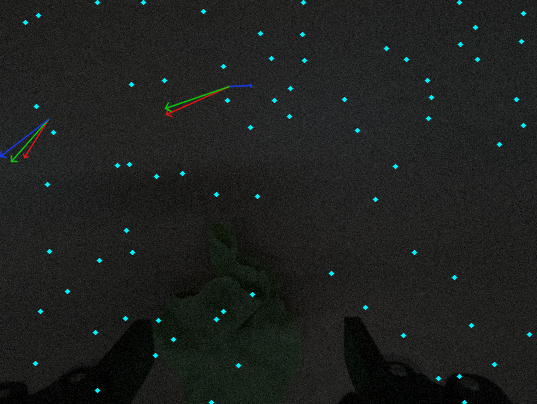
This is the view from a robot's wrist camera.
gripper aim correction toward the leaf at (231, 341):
Left 2 centimeters, then down 4 centimeters.
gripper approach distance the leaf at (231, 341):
6 centimeters.
